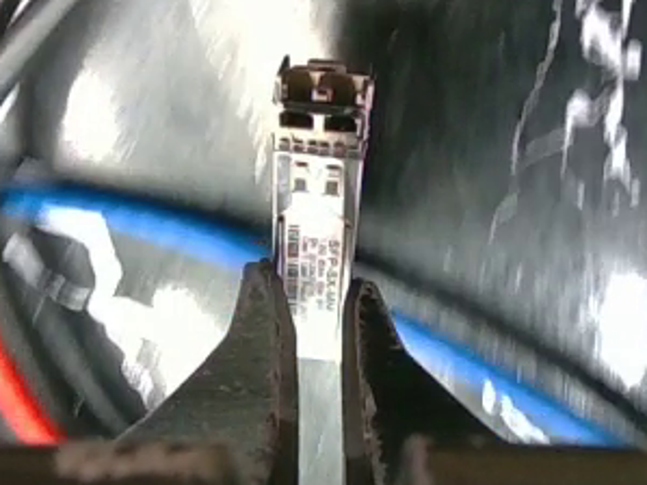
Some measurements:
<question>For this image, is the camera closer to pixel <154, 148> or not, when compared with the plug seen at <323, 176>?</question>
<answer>no</answer>
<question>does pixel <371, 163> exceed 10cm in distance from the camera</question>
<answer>yes</answer>
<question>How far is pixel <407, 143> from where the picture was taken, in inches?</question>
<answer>6in</answer>
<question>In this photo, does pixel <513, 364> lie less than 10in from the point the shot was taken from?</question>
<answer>yes</answer>
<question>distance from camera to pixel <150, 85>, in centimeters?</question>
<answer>15cm</answer>
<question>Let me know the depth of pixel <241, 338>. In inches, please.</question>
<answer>4in</answer>
